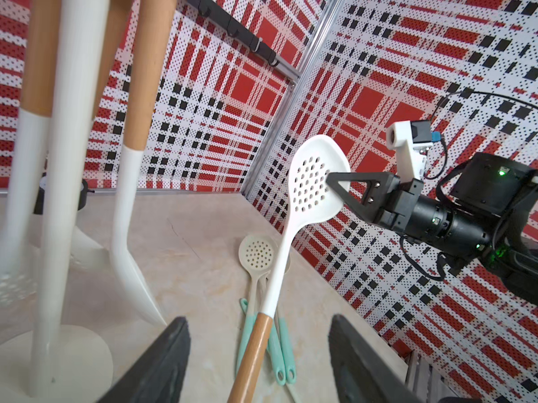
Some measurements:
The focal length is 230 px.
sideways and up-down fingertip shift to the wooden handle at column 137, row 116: left: 3.4 inches; up: 2.5 inches
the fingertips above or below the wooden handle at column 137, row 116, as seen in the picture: below
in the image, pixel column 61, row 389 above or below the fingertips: below
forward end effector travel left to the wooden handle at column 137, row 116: 4.1 inches
